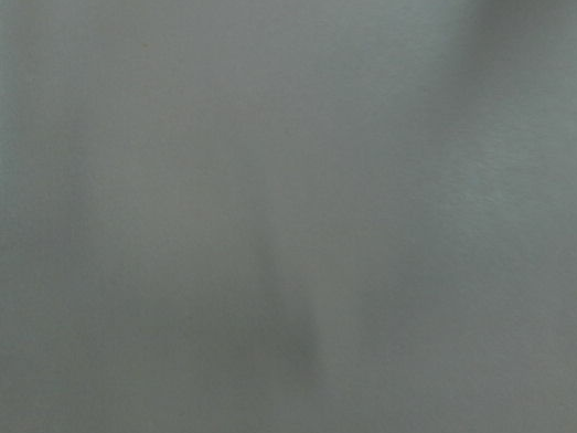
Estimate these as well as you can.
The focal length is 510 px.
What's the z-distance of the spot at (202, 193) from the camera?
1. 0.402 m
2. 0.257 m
2
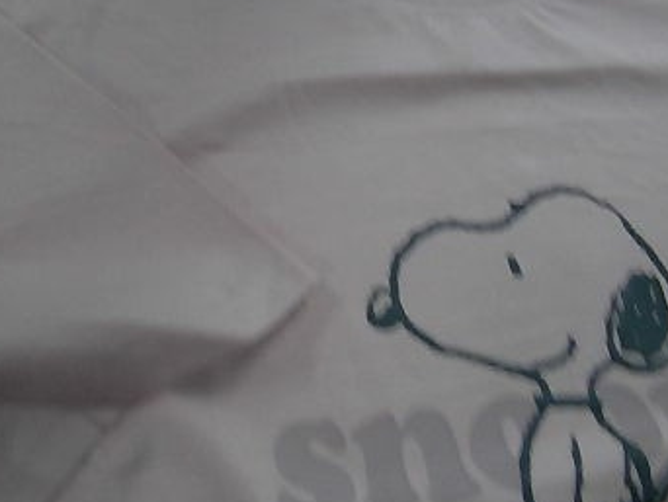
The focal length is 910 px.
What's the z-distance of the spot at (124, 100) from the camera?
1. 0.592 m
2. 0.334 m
2
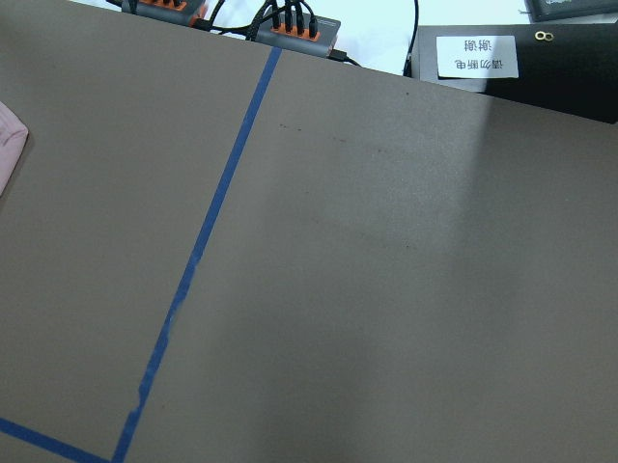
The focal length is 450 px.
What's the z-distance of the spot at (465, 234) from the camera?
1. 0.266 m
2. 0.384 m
2
